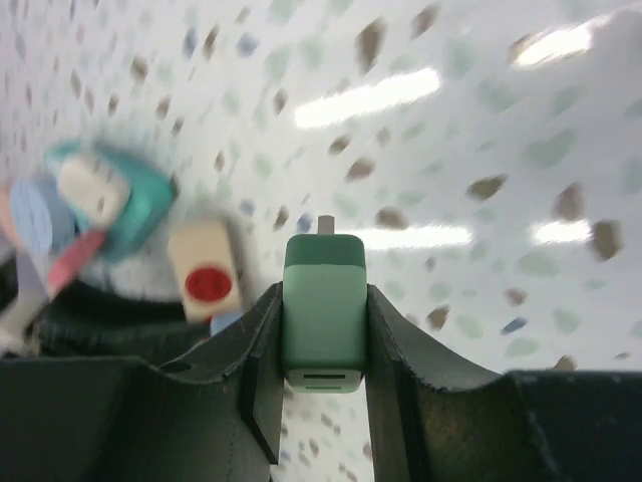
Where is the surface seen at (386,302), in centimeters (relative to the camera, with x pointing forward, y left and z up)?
(12.3, -1.8, -1.7)

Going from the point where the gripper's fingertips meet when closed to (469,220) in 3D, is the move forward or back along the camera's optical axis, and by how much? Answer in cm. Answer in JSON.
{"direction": "forward", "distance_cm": 7.2}

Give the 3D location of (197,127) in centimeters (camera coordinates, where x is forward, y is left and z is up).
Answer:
(31.6, 10.6, 9.6)

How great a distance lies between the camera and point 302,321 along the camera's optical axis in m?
0.115

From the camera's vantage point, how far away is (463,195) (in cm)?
21.8

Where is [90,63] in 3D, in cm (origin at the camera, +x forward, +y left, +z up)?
(36.2, 22.1, 17.0)

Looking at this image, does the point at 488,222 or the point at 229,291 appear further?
the point at 229,291

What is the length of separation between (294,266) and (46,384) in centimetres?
9.3

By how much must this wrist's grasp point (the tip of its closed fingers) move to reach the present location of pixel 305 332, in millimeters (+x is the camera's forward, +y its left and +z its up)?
(-36, 5, -7)

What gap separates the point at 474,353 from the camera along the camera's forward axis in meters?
0.253

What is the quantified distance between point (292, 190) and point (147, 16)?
177 mm

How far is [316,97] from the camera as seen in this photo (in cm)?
24.6

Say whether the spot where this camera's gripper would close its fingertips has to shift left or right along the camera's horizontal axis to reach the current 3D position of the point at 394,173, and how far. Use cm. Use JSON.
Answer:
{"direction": "right", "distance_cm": 4.1}

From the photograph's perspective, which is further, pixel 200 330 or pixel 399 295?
pixel 200 330

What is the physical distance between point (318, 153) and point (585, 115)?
0.149 metres

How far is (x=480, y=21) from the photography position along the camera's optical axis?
18.3 centimetres

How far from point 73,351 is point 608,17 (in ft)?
1.216

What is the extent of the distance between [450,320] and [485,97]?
0.135 meters

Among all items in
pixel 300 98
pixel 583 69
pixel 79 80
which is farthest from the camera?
pixel 79 80

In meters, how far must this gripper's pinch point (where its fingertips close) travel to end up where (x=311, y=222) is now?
0.142

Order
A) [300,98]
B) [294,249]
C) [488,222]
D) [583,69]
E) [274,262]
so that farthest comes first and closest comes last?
[274,262] > [300,98] > [488,222] > [583,69] > [294,249]

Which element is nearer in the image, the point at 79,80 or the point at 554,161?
the point at 554,161

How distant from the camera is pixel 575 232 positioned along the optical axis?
0.194m

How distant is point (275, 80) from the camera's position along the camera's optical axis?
0.847 feet

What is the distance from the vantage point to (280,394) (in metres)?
0.113

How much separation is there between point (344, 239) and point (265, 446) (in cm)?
6.7

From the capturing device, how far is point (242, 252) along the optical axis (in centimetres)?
34.3
